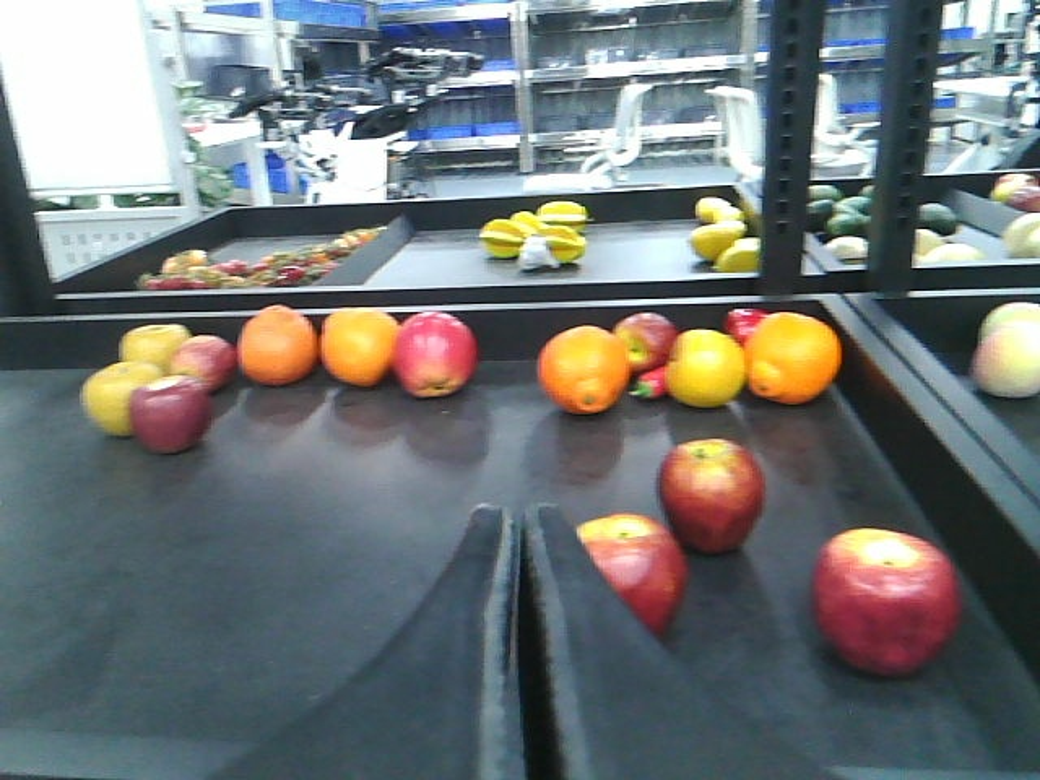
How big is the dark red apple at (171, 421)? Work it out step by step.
Physical size ≈ 7.8 cm
Opposite edges: (171, 376), (171, 452)
Size in the image = 452 - 376 = 76 px
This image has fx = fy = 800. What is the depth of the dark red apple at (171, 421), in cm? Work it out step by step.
Depth = focal length * physical size / size in the image = 800 * 7.8 / 76 = 82.1 cm
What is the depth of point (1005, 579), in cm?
50.3
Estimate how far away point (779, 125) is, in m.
0.912
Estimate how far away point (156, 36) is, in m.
1.659
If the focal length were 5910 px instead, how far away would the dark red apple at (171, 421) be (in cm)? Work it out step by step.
Depth = focal length * physical size / size in the image = 5910 * 7.8 / 76 = 606.6 cm
